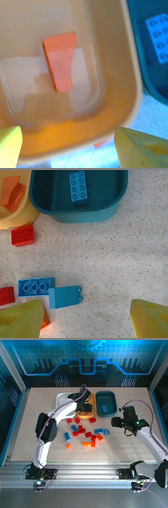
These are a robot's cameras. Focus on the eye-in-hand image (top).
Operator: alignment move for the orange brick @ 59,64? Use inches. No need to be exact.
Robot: left by 0 inches and up by 1 inch
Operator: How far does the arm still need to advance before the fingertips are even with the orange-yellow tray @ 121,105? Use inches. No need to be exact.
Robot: 2 inches
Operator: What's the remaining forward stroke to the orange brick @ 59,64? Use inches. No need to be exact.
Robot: 3 inches
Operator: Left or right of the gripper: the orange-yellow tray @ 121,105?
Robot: right
